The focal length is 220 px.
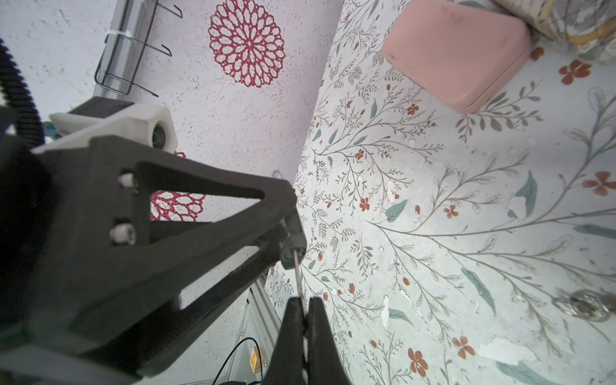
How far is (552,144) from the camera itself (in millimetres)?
156

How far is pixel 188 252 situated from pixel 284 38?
0.578 meters

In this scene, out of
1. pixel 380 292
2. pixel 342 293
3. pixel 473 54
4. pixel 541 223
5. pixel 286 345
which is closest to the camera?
pixel 286 345

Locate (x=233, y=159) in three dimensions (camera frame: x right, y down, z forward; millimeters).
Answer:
(-173, -62, 508)

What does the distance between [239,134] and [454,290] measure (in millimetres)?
473

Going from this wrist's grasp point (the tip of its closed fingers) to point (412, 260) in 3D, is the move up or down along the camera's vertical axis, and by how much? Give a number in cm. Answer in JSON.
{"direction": "down", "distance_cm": 2.1}

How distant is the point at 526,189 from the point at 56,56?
25.04 inches

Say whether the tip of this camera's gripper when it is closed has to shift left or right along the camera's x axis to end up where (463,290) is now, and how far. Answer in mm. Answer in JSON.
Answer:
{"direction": "right", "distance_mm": 133}

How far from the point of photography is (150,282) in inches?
2.27

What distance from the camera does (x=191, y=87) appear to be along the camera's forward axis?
1.463ft

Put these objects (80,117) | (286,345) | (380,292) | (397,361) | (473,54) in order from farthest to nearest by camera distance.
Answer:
(380,292) > (397,361) > (473,54) > (80,117) > (286,345)

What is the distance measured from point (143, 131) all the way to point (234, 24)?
455mm

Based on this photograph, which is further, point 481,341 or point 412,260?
point 412,260

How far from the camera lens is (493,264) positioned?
0.552ft

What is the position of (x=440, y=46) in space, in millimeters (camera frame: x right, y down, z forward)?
(135, -134, 217)

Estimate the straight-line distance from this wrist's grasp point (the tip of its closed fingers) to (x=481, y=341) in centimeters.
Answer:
16.3

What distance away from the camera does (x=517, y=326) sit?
0.150 m

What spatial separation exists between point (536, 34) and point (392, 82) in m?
0.154

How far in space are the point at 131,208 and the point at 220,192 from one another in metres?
0.033

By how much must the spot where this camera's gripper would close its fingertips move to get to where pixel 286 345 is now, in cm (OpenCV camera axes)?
(-0.5, -0.4, -2.7)

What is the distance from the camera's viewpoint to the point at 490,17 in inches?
7.11

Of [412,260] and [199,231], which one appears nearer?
[199,231]

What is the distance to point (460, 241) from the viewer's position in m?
0.191

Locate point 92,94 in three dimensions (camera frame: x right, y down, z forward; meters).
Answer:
(-0.375, -0.153, 0.376)

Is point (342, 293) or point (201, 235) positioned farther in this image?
point (342, 293)

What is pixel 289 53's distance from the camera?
0.532m

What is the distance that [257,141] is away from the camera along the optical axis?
528 millimetres
